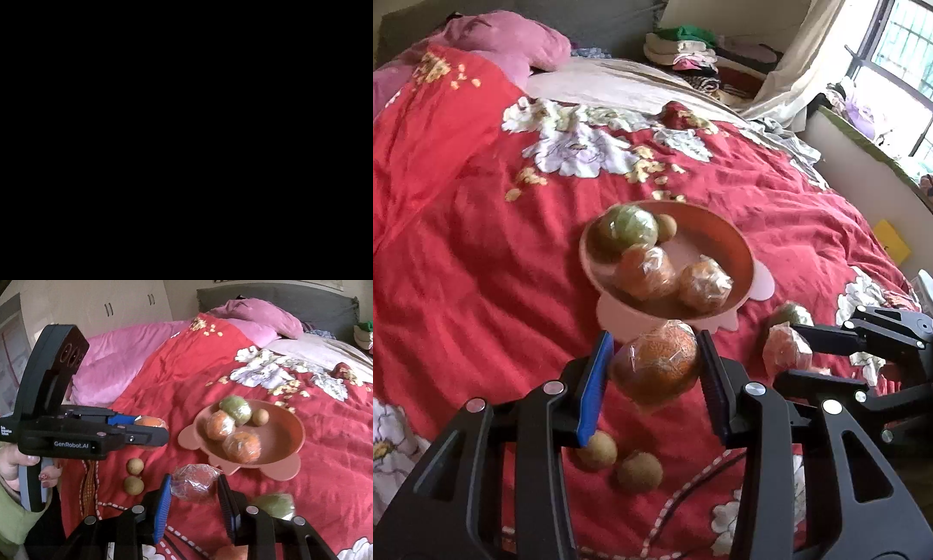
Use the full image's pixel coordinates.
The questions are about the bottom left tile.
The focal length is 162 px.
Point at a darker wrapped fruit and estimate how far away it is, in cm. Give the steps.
Pixel: (194, 482)
Endpoints: (172, 480), (214, 483)
Apparent size = √((214 − 172)² + (483 − 480)²) = 42 px
Actual size ≈ 3.0 cm
Depth = focal length × actual size ÷ apparent size = 162 × 3.0 ÷ 42 = 11.6 cm
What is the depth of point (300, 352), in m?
0.522
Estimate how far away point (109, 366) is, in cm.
38.1
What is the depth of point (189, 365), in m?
0.404
